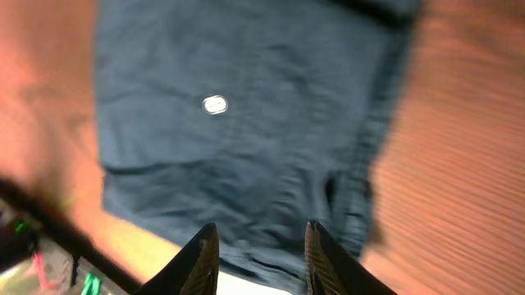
<question>The white button sideways from the fingers: how far?
1. 4.2 centimeters left
2. 4.2 centimeters right</question>
<answer>1</answer>
<question>How far is it, along the gripper's heading, from the fingertips to the white button?
1. 29.0 centimeters
2. 16.9 centimeters
3. 5.7 centimeters
4. 9.9 centimeters</question>
<answer>2</answer>
<question>Compute the distance from the fingertips to the navy garment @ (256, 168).
1. 15.2 centimeters
2. 25.3 centimeters</question>
<answer>1</answer>
